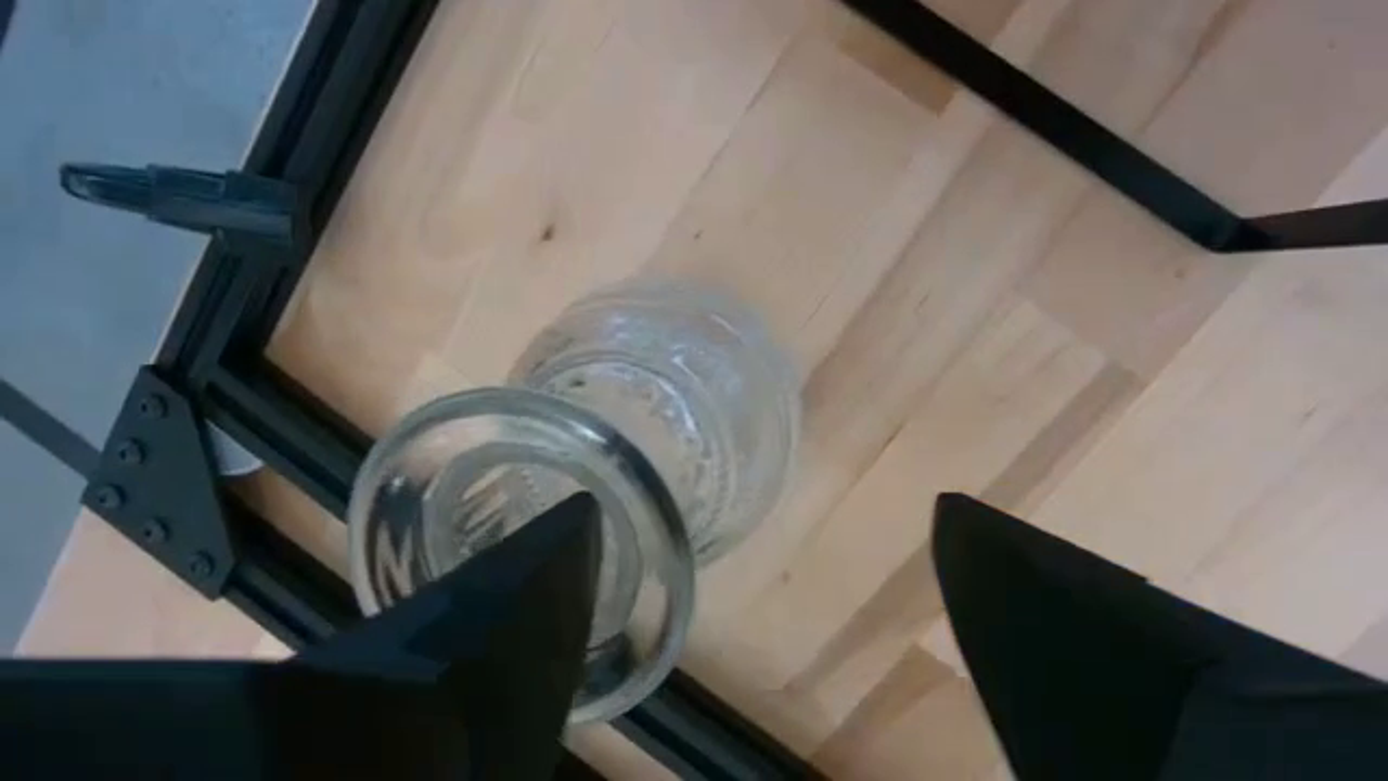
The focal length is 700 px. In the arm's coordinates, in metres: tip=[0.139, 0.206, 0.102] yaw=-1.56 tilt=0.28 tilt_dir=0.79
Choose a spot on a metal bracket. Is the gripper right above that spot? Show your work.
Metal bracket: at (152, 487)
Spot straight below the gripper: (806, 405)
Offset right in the picture: about -0.219 m
Offset up in the picture: about -0.030 m
Picture right, in the arm's axes = (cos(yaw), sin(yaw)) = (cos(-1.56), sin(-1.56)) = (0.011, -1.000)
Picture up, in the arm's axes = (-sin(yaw), cos(yaw)) = (1.000, 0.011)
Move = offset right * picture right + offset up * picture up = -0.219 * (0.011, -1.000) + (-0.030) * (1.000, 0.011) = (-0.032, 0.219) m
New position = tip + move = (0.139, 0.206) + (-0.032, 0.219) = (0.107, 0.425) m
Distance to move = sqrt((-0.032)^2 + 0.219^2) = 0.221 m
Lined up (within 0.02 m)? 0.221 >= 0.02, so no
